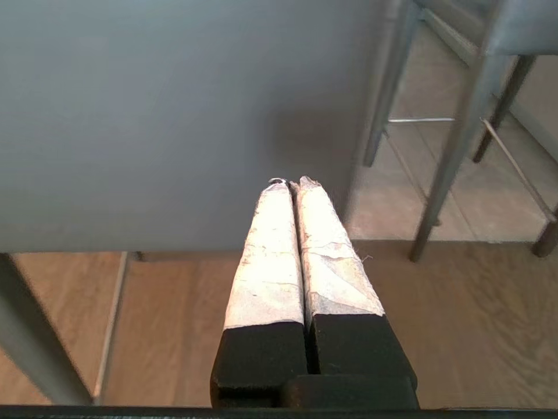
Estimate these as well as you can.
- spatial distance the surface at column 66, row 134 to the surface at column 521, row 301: 105.2 centimetres.
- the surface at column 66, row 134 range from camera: 22.3 centimetres.
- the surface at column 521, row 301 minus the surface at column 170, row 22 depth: 75.8 centimetres.
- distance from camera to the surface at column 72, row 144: 22.9 centimetres.
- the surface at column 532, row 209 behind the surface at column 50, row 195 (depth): 92.5 centimetres.
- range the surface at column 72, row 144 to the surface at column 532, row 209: 131.3 centimetres.
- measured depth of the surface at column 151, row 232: 29.2 centimetres.
